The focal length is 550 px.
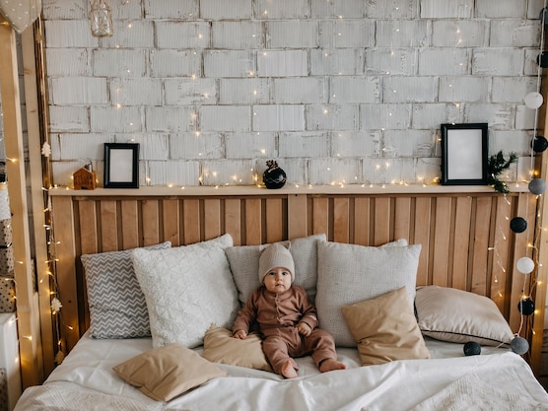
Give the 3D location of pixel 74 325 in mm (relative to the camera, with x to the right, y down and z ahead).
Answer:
(-1032, 622, 2869)

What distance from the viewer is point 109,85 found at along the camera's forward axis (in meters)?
2.70

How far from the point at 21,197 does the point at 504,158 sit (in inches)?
91.6

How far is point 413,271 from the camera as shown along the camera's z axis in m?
2.57

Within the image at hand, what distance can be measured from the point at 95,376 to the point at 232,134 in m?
1.27

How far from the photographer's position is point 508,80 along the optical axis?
106 inches

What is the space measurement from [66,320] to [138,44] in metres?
1.45

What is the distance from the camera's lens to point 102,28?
86.6 inches

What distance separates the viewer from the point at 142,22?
2650 mm

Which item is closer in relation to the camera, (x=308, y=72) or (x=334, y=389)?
(x=334, y=389)

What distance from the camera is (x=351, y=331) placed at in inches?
96.5

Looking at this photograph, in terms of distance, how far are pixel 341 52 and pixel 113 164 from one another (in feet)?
4.09

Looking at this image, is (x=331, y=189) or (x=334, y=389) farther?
(x=331, y=189)

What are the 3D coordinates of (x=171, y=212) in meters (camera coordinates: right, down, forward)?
(-0.51, 0.03, 2.78)

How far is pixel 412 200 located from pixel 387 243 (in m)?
0.25

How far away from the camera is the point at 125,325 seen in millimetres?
2579

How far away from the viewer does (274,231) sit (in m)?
2.80

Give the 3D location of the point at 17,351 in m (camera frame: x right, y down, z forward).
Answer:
(-1.22, 0.69, 2.63)

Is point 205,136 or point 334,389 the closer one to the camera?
point 334,389

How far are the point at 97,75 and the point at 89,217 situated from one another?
70 cm

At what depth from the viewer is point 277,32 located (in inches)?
105
